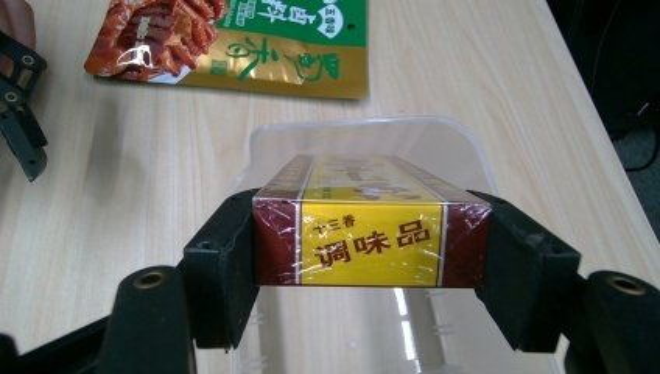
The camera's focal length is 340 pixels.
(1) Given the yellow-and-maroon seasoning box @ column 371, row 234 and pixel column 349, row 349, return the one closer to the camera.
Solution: the yellow-and-maroon seasoning box @ column 371, row 234
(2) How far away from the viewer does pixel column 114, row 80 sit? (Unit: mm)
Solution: 275 mm
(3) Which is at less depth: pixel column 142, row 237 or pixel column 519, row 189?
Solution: pixel column 142, row 237
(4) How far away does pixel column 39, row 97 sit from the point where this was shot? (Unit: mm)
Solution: 262 mm
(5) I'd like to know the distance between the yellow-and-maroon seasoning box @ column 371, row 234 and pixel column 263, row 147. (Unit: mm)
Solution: 118 mm
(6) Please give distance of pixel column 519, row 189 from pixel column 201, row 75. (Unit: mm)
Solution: 287 mm
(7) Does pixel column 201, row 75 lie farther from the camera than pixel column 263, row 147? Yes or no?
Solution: yes
